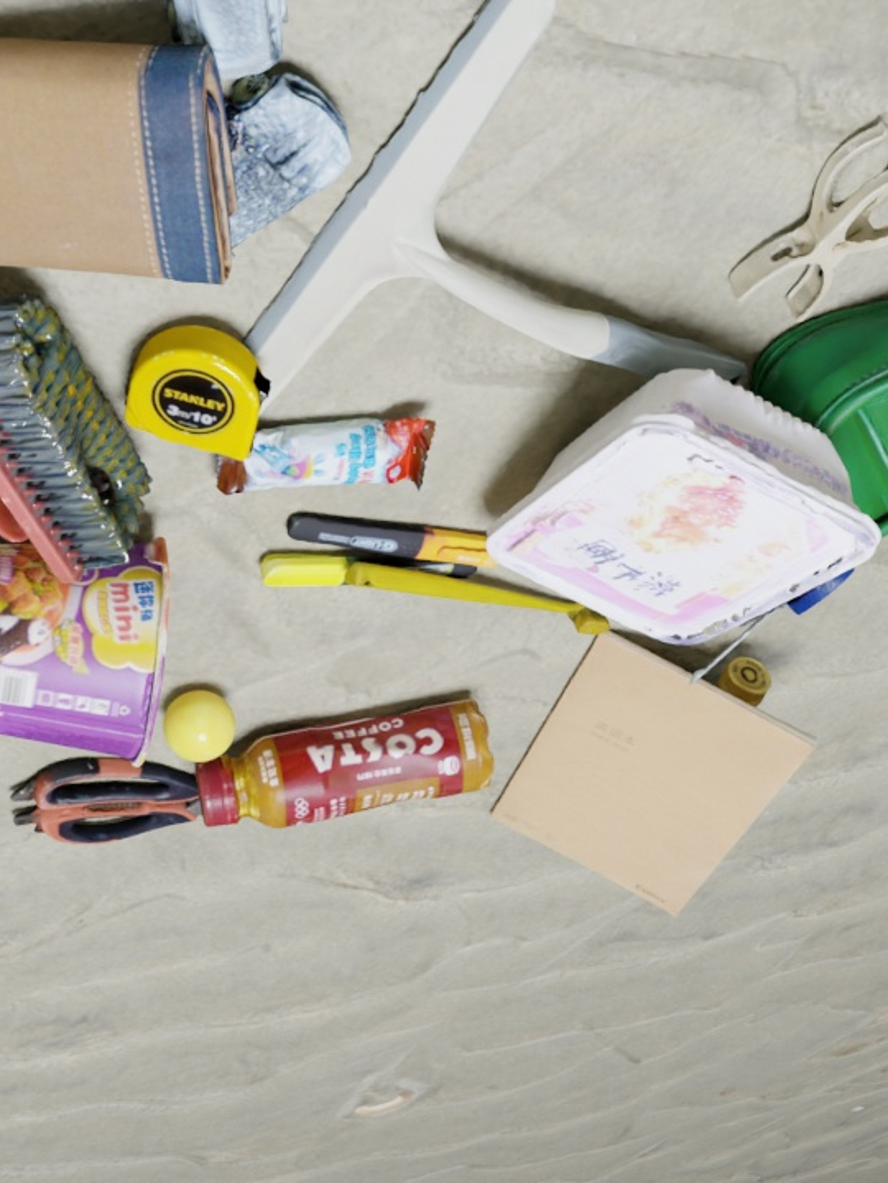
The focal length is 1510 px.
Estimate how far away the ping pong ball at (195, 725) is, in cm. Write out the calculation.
Edges: (199, 687), (199, 763)
Physical size across the view ≈ 4.3 cm
Apparent size = 763 − 687 = 76 px
Depth = focal length × physical size ÷ apparent size = 1510 × 4.3 ÷ 76 = 85.4 cm
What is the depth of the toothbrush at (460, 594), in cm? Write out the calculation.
Edges: (348, 568), (609, 624)
Physical size across the view ≈ 14.8 cm
Apparent size = √((609 − 348)² + (624 − 568)²) = 267 px
Depth = focal length × physical size ÷ apparent size = 1510 × 14.8 ÷ 267 = 83.7 cm
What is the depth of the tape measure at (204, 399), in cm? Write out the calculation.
Edges: (131, 370), (261, 406)
Physical size across the view ≈ 5.9 cm
Apparent size = √((261 − 131)² + (406 − 370)²) = 135 px
Depth = focal length × physical size ÷ apparent size = 1510 × 5.9 ÷ 135 = 66.0 cm
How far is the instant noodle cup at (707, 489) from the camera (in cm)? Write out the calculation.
Edges: (571, 601), (807, 424)
Physical size across the view ≈ 14.5 cm
Apparent size = √((807 − 571)² + (601 − 424)²) = 295 px
Depth = focal length × physical size ÷ apparent size = 1510 × 14.5 ÷ 295 = 74.2 cm
